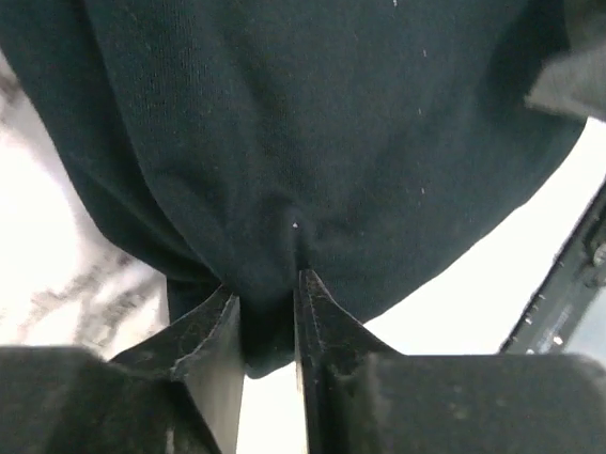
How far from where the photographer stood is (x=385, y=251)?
18.5 centimetres

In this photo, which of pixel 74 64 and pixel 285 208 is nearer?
pixel 74 64

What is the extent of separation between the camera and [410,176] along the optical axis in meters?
0.191

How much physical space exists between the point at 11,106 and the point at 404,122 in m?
0.145

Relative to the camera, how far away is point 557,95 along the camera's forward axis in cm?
15.7

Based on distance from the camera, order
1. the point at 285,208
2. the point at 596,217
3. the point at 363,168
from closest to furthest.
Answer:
the point at 285,208 < the point at 363,168 < the point at 596,217

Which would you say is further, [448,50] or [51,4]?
[448,50]

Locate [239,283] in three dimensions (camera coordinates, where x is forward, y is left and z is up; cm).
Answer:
(12.4, 1.9, -1.7)

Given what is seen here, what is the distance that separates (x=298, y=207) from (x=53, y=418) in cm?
12.7

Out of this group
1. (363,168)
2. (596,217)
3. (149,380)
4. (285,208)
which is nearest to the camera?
(149,380)

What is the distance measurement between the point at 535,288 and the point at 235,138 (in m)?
0.338

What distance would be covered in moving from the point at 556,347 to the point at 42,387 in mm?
516

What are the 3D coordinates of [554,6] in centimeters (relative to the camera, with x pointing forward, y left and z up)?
(20.8, -12.5, 10.9)

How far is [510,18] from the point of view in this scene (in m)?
0.205

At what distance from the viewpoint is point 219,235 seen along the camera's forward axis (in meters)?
0.131

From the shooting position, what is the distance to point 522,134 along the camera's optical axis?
0.231 metres

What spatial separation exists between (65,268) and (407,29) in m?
0.155

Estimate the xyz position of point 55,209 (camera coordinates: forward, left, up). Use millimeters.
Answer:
(123, 74, 5)

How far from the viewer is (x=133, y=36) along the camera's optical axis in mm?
109

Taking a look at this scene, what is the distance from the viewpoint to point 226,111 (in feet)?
0.421

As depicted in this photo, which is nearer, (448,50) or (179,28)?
(179,28)

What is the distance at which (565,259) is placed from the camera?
1.279ft

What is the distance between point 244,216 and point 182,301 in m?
0.040
